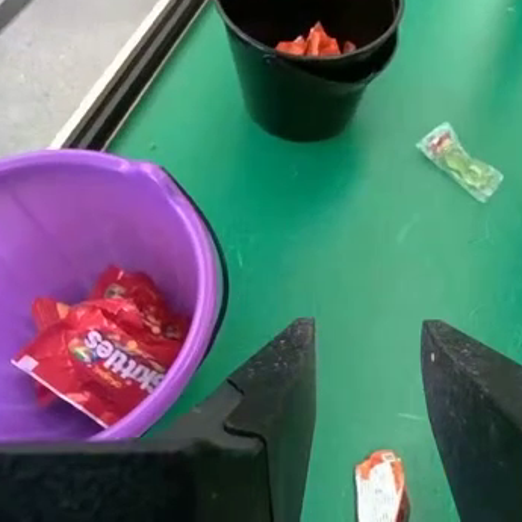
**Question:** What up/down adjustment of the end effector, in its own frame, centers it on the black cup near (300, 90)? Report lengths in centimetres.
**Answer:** up 4.6 cm

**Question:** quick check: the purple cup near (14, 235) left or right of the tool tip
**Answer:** left

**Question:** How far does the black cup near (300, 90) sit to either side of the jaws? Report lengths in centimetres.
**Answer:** left 3.1 cm

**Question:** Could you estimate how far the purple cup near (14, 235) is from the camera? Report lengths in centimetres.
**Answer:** 29.1 cm

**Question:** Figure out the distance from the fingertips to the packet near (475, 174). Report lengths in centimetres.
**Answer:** 37.7 cm

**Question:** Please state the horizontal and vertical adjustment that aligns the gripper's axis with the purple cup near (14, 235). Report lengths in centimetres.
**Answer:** left 19.7 cm / down 3.3 cm

